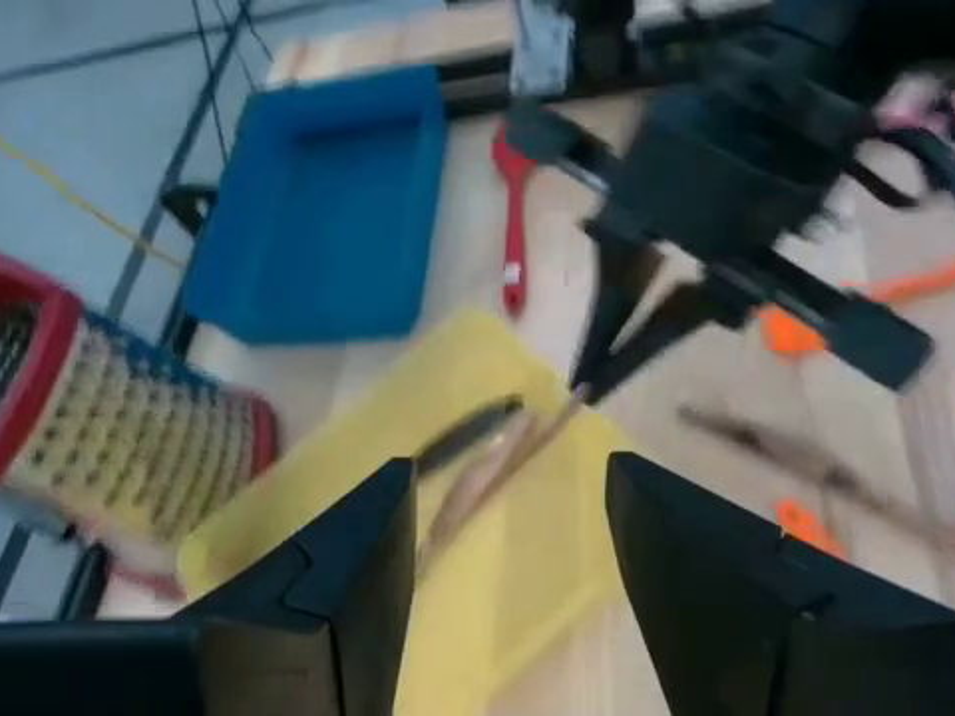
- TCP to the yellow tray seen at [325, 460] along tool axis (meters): 0.290
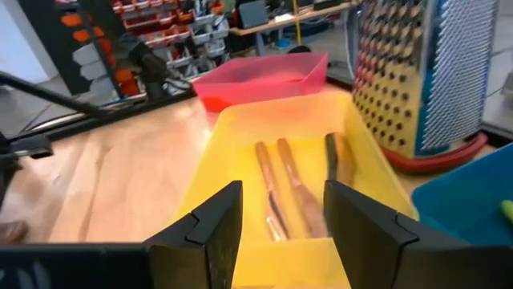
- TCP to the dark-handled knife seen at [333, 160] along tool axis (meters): 0.224
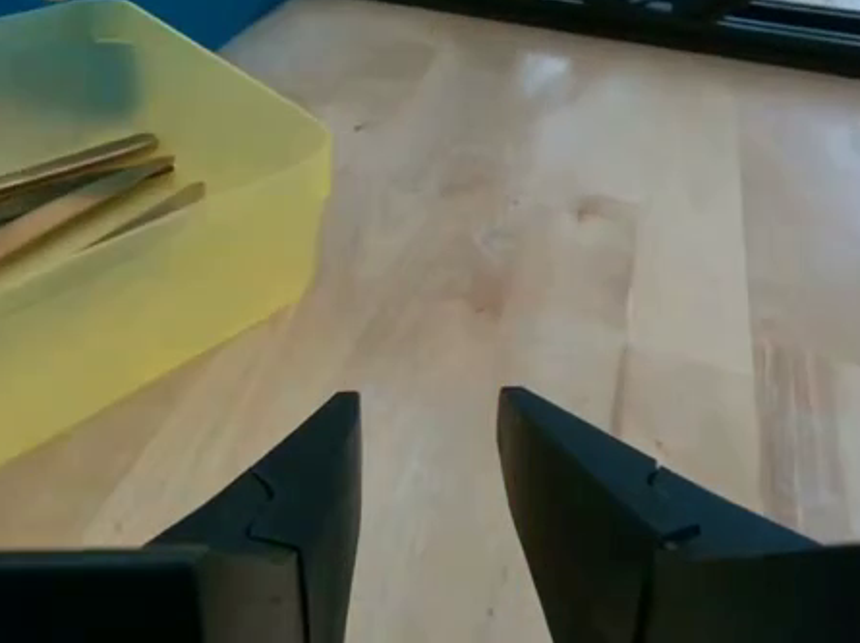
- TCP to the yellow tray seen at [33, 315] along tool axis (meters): 0.061
